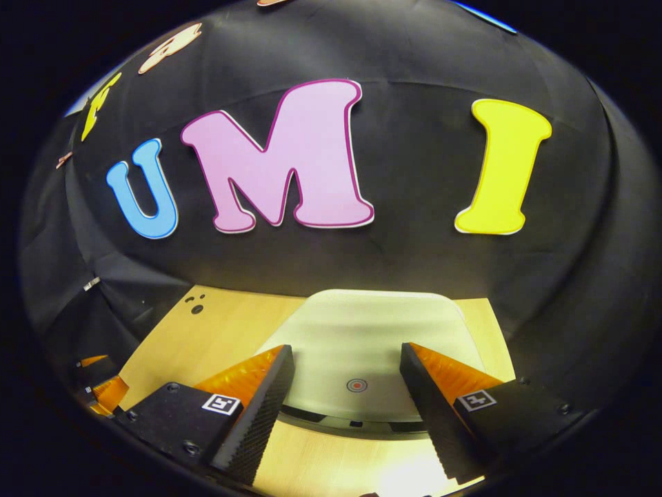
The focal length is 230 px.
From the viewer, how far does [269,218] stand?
424 mm

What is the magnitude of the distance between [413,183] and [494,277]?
1.211 ft

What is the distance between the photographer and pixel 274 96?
0.855 feet

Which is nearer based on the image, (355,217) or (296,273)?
(355,217)

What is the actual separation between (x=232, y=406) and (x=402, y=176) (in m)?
0.367

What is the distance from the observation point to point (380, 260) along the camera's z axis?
46.5 centimetres

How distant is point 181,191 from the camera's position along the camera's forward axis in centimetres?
40.3

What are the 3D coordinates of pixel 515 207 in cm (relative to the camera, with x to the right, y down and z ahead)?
(34.2, -9.2, 29.8)

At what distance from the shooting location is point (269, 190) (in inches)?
14.88

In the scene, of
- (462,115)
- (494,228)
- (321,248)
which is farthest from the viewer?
(321,248)

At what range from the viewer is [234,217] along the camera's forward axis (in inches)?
17.07

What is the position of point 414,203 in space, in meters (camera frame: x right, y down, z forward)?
(0.142, -0.088, 0.354)

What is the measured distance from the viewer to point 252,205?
1.345 feet

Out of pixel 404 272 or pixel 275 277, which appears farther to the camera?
pixel 275 277

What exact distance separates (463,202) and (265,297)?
663 millimetres

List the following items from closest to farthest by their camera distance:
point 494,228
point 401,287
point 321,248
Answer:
1. point 494,228
2. point 321,248
3. point 401,287

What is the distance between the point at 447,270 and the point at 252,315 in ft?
1.911

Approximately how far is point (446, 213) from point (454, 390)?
351 millimetres

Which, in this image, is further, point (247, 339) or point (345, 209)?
point (247, 339)

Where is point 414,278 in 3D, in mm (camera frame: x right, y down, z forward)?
(198, 80, 493)

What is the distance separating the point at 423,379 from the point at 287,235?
40.6cm

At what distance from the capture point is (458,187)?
31.2 centimetres

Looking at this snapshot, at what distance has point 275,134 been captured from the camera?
0.999 feet
